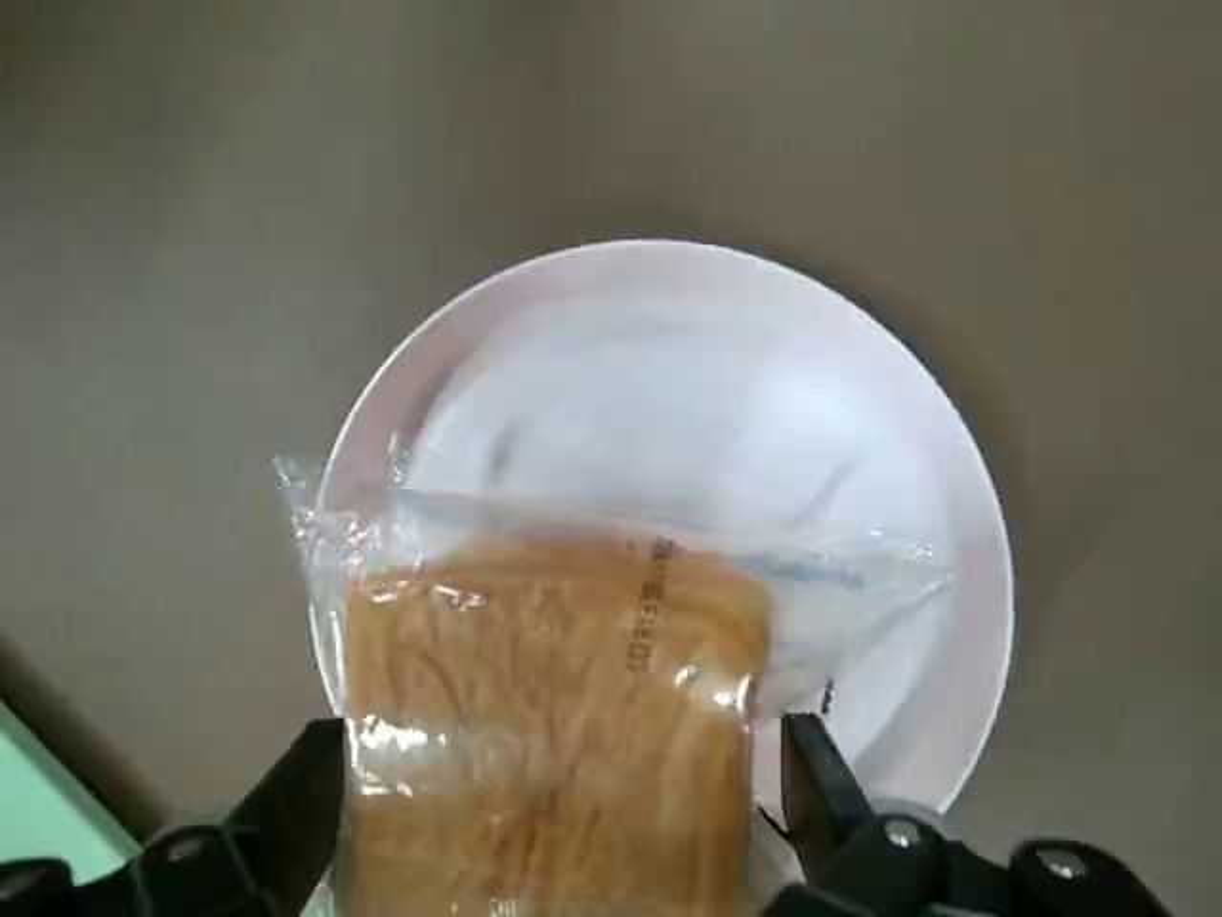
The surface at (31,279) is 0.0 inches above the table.
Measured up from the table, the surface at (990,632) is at 0.6 inches.
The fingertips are 2.3 inches off the table.
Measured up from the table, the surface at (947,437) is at 0.6 inches.
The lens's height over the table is 8.2 inches.
